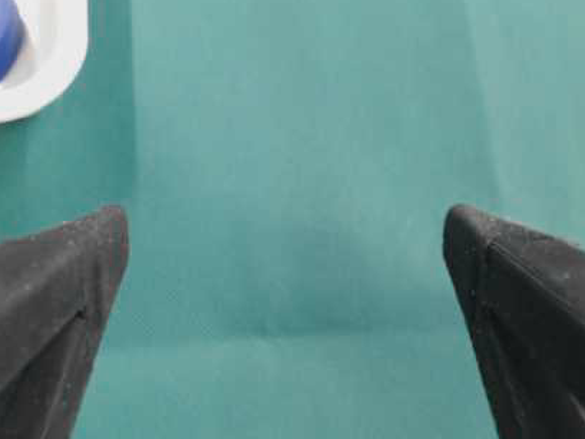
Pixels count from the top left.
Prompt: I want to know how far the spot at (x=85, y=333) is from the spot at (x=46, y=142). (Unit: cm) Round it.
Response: Estimated: 22cm.

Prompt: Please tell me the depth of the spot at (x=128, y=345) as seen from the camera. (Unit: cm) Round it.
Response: Depth: 32cm.

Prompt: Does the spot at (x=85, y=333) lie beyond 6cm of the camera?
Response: Yes

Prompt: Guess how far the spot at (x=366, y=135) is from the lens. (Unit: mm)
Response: Roughly 352mm from the viewpoint.

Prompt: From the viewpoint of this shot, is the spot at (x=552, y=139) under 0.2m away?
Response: No

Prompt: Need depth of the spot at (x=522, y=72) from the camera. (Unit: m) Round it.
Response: Depth: 0.36m.

